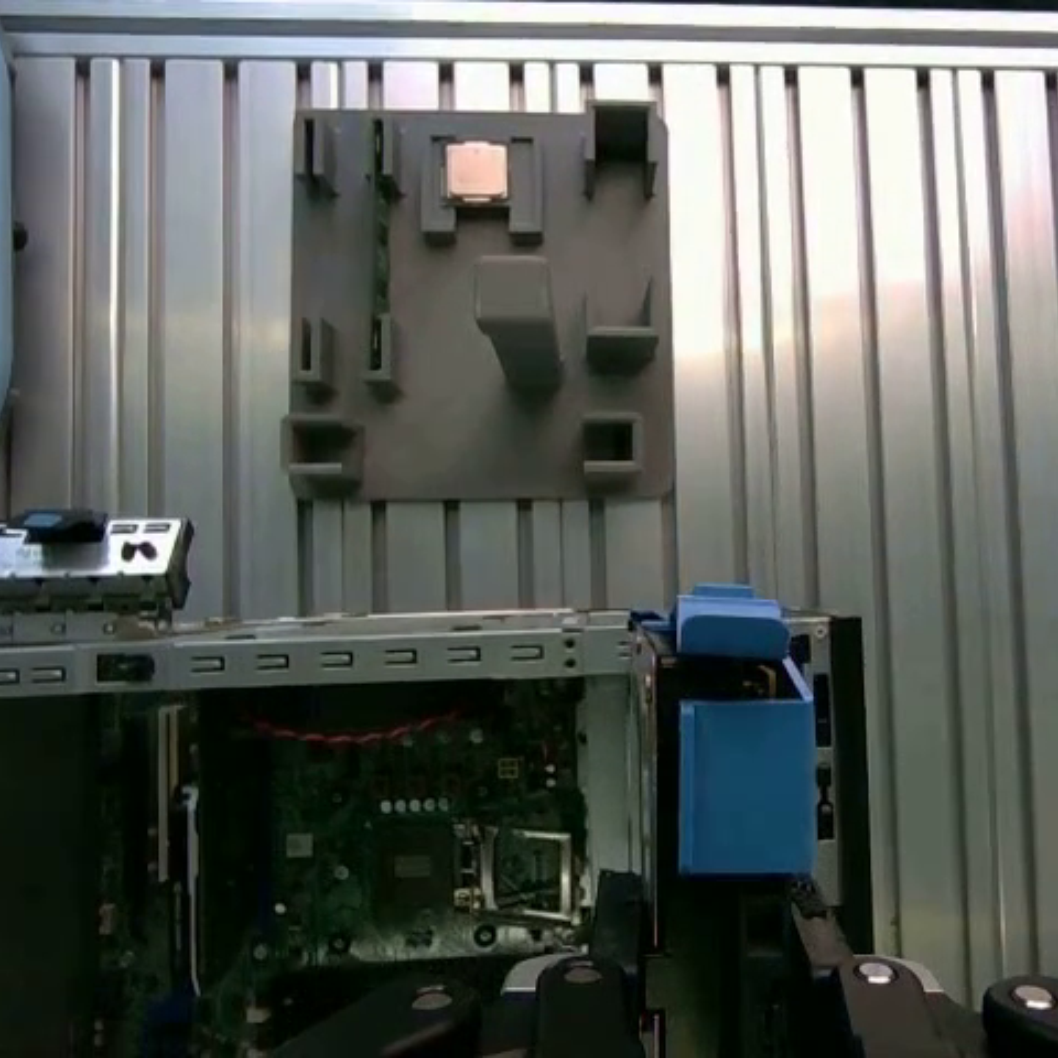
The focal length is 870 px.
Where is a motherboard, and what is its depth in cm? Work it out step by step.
Pixel: (309, 843)
Edge pixels: (103, 876), (587, 860)
Size in the image = sqrt((587 - 103)^2 + (876 - 860)^2) = 484 px
Physical size ≈ 24.4 cm
Depth = focal length * physical size / size in the image = 870 * 24.4 / 484 = 43.9 cm
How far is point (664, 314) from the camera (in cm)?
48.6
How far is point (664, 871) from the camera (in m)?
0.132
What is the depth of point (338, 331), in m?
0.467
